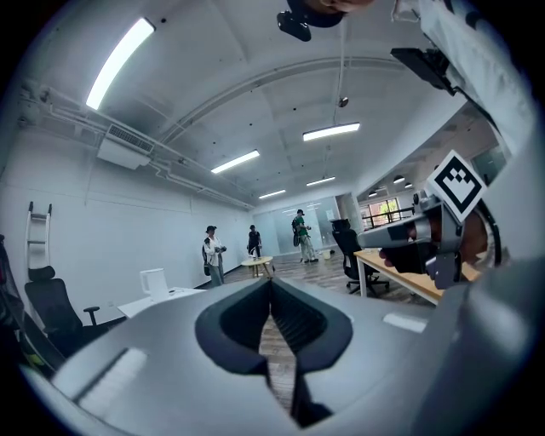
- Which one is closer up, the surface at (x=347, y=211) or the surface at (x=306, y=146)?
- Looks like the surface at (x=306, y=146).
- Tell me which of the surface at (x=203, y=196) and the surface at (x=349, y=261) is more distant from the lens.
- the surface at (x=203, y=196)
- How far away does the surface at (x=232, y=280) sit from the point where this was shot? A rough figure will do.
- I'd estimate 3.2m.
- What's the as-the-crow-flies distance from the surface at (x=347, y=211) to the surface at (x=203, y=196)? A rough figure will do.
- Close to 5.4m.
- The surface at (x=184, y=188) — depth? A rough figure will do.
- I'd estimate 2.9m.
- Work out how far the surface at (x=376, y=201) is from the camera's viewpoint. A rough figure will do.
- 4.0m, roughly.
- In three-dimensional space, how far apart are the surface at (x=232, y=280) and the surface at (x=306, y=146)? A rough figure will do.
- I'd say 4.3m.
